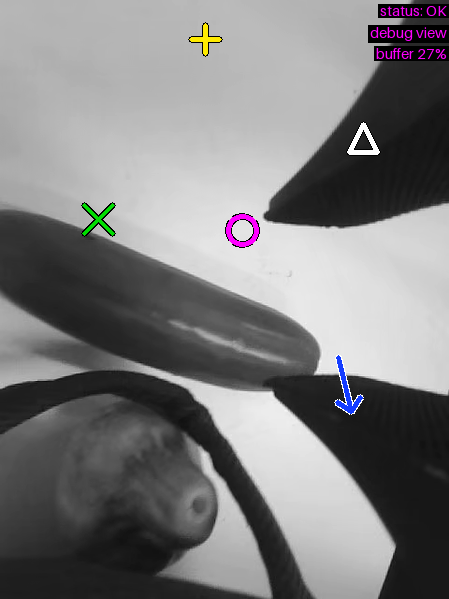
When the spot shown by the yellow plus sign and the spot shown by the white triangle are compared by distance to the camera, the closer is the spot shown by the white triangle.
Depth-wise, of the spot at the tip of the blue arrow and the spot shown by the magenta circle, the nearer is the spot at the tip of the blue arrow.
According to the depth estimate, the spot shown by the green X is 9.6 inches from the camera.
